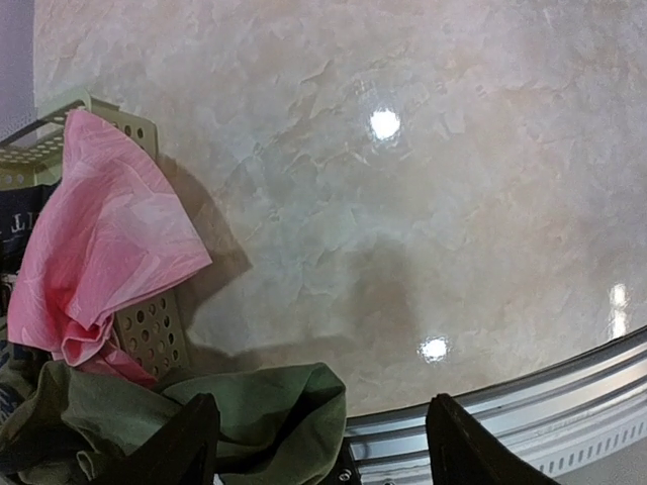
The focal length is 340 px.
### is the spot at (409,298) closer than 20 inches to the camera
yes

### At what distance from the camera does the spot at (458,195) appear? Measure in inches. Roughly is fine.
Approximately 9 inches.

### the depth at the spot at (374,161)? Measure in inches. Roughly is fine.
Somewhere near 9 inches.

